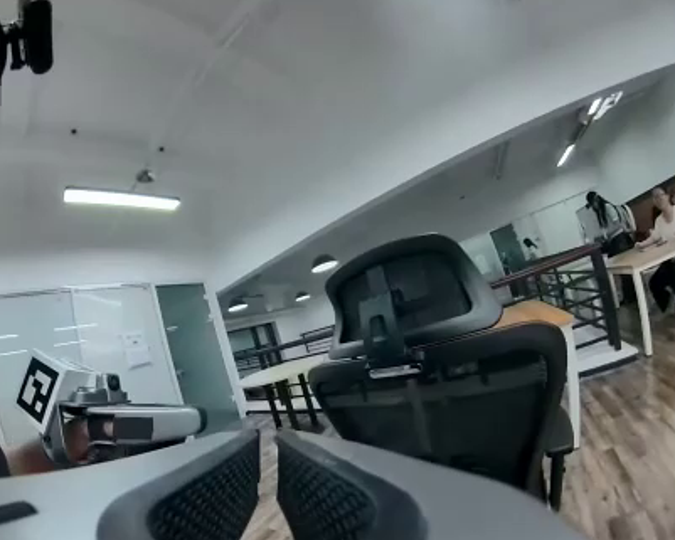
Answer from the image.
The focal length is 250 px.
the spot at column 354, row 101 distance from viewpoint (feet) ... 9.8
true distance the spot at column 281, row 160 to the spot at column 170, row 264 (feet) ... 8.3
range the spot at column 234, row 278 to the spot at column 172, row 263 (feet) ... 3.8
distance from camera to the spot at column 234, row 278 (feet) ... 13.5
foreground pick, the spot at column 233, row 101 vs the spot at column 172, row 263 ... spot at column 233, row 101
range to the spot at column 170, row 264 (feet) ... 12.2
the spot at column 288, row 187 camera distance (feet) ... 12.0
the spot at column 281, row 160 camera distance (feet) ... 11.7
